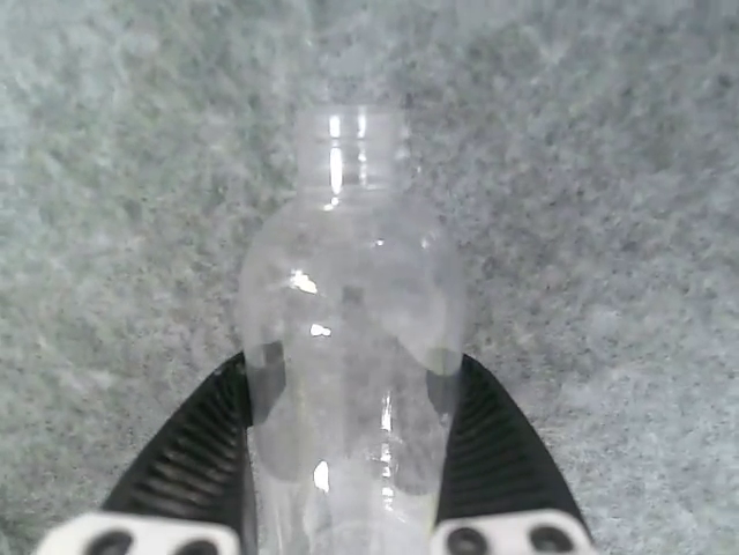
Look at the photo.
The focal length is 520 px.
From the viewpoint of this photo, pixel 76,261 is 13.0 centimeters away.
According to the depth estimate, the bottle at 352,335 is 12.5 centimeters from the camera.
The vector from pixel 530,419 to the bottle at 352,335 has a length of 6.3 centimeters.
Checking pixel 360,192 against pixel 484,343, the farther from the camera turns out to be pixel 484,343.
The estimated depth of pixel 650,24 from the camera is 11.0 centimeters.
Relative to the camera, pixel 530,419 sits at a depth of 15.1 centimeters.
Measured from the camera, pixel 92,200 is 12.4 centimeters away.
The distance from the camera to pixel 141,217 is 12.6 centimeters.
